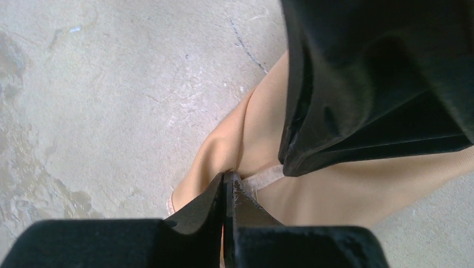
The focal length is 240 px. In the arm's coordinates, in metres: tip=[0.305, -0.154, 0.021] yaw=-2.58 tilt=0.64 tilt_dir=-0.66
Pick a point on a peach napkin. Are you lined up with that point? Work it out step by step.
Peach napkin: pixel (335, 190)
Going straight down, the gripper lands at: (232, 171)
Gap right in the picture: about 0.065 m
Gap up in the picture: about -0.005 m
Picture right, in the arm's axes = (cos(yaw), sin(yaw)) = (cos(-2.58), sin(-2.58)) = (-0.846, -0.533)
Picture up, in the arm's axes = (-sin(yaw), cos(yaw)) = (0.533, -0.846)
Move = gap right * picture right + gap up * picture up = 0.065 * (-0.846, -0.533) + (-0.005) * (0.533, -0.846) = (-0.058, -0.030) m
Goal = tip + move = (0.305, -0.154) + (-0.058, -0.030) = (0.247, -0.184) m
Length of the move = sqrt((-0.058)^2 + (-0.030)^2) = 0.065 m
Lined up (within 0.02 m)? 0.065 >= 0.02, so no
